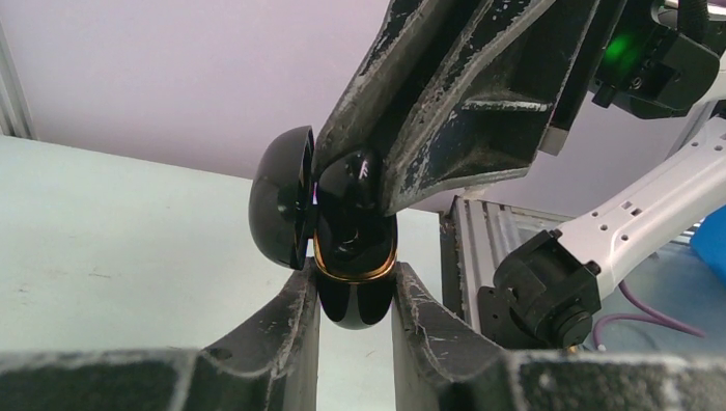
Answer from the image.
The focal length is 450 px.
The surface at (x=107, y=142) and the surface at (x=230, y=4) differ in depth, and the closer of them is the surface at (x=230, y=4).
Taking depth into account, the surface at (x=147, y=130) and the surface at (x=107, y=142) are 0.081 metres apart.
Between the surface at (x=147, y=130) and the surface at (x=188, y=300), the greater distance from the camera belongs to the surface at (x=147, y=130).
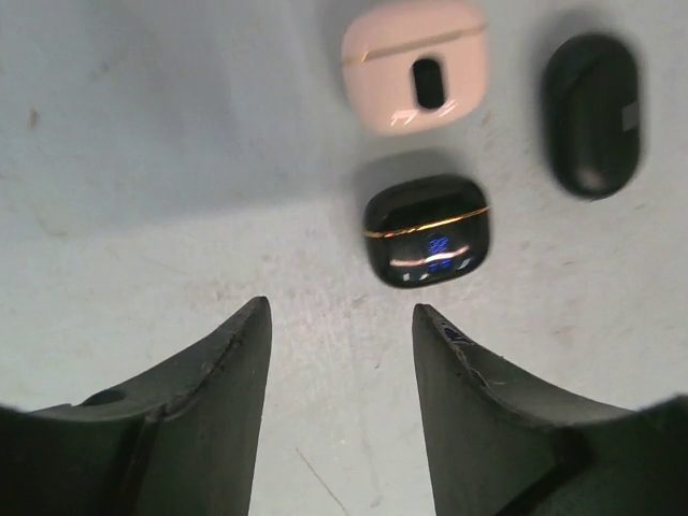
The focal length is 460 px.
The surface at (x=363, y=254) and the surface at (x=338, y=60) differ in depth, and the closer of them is the surface at (x=338, y=60).
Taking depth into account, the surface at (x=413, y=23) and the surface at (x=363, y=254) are 0.094 metres apart.
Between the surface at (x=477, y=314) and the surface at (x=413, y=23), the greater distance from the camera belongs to the surface at (x=477, y=314).
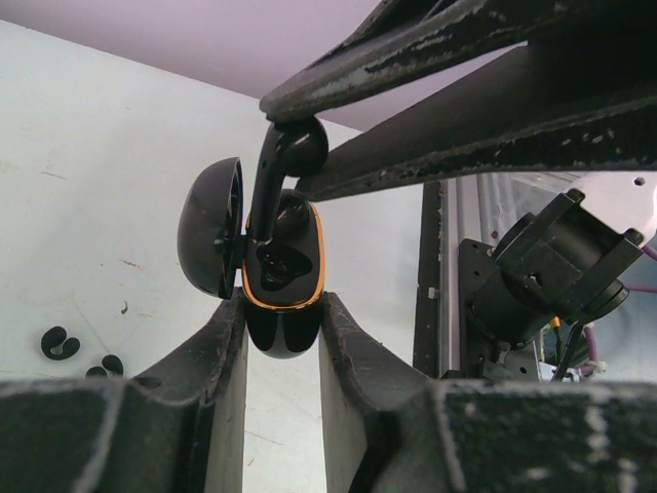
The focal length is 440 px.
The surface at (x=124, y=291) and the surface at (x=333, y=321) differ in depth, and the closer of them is the surface at (x=333, y=321).
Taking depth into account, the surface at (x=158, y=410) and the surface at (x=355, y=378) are 0.044 metres apart.
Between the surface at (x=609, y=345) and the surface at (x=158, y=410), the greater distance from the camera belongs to the surface at (x=609, y=345).
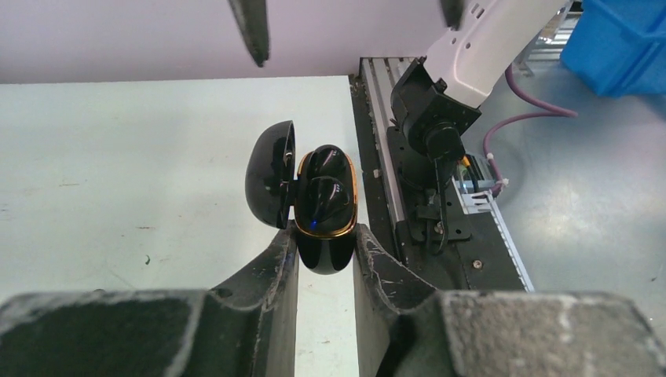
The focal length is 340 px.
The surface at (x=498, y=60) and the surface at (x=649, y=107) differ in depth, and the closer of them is the surface at (x=498, y=60).
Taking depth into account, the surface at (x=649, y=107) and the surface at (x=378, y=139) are 0.464 metres apart.
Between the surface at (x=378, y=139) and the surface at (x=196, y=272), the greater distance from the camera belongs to the surface at (x=378, y=139).
